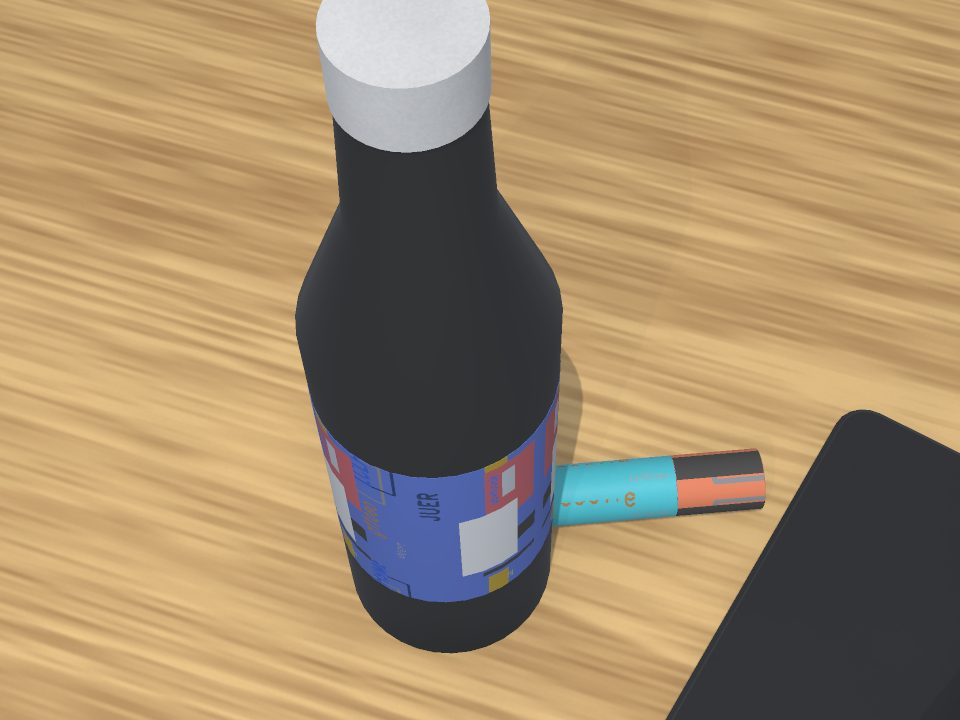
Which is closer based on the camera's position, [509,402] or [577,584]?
[509,402]

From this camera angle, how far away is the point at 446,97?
26.1 cm

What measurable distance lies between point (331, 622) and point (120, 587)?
0.213ft

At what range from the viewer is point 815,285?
0.510m

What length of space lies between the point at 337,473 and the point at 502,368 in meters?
0.068

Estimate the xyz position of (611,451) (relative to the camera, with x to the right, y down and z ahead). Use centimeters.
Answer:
(4.1, 2.9, 48.0)

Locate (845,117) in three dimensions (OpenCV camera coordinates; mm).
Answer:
(130, -86, 546)

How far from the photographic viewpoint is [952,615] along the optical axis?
1.449 ft

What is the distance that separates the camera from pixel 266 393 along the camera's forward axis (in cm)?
49.3

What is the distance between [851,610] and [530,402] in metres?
0.155

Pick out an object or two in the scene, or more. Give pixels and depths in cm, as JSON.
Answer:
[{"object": "battery", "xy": [658, 487], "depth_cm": 45.4}]

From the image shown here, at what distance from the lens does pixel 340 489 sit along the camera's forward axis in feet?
1.253

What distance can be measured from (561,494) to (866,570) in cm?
9.2

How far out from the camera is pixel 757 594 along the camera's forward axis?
1.464 feet

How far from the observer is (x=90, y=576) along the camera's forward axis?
462mm

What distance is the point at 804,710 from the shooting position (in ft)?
1.405

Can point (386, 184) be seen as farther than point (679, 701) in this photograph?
No

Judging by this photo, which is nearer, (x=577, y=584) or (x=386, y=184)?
(x=386, y=184)
